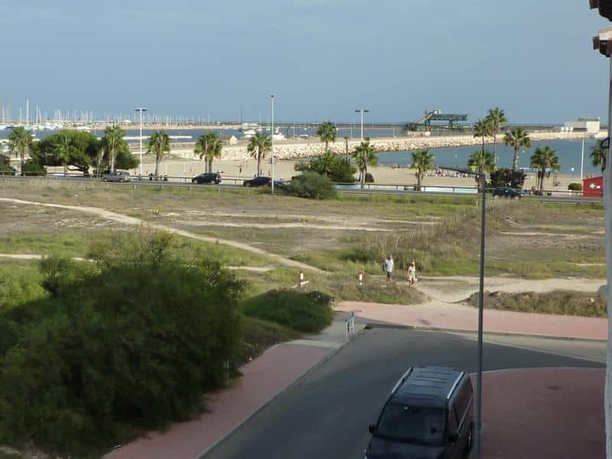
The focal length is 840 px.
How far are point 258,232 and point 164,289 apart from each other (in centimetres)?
3261

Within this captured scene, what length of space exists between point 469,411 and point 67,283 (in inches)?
372

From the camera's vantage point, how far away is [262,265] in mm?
38781

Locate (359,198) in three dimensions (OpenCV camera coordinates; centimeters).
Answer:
(455, -265, 7175)

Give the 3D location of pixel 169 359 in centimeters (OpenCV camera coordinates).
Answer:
(-279, 265, 1711)

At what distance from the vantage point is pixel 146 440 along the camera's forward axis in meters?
16.3

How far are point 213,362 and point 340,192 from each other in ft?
187

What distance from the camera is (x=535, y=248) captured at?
4609cm

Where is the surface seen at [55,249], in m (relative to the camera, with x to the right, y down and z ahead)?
(-11.92, 0.96, 39.88)

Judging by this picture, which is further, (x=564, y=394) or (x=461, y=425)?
(x=564, y=394)

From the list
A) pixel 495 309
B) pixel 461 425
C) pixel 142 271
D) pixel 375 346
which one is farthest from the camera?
pixel 495 309

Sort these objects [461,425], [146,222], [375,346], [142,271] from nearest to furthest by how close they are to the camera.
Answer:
[461,425], [142,271], [375,346], [146,222]

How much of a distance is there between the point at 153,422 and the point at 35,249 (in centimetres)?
2605

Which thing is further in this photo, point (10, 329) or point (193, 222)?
point (193, 222)

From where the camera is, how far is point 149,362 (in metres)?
16.5

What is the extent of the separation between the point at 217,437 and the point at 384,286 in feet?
54.5

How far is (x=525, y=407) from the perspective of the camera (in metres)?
18.6

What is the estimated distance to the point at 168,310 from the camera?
17.4 m

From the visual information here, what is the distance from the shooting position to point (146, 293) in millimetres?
17297

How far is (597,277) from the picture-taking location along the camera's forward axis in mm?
36656

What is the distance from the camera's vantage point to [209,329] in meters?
18.1

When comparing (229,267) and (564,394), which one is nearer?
(564,394)

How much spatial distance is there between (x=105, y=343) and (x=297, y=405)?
4.97 meters
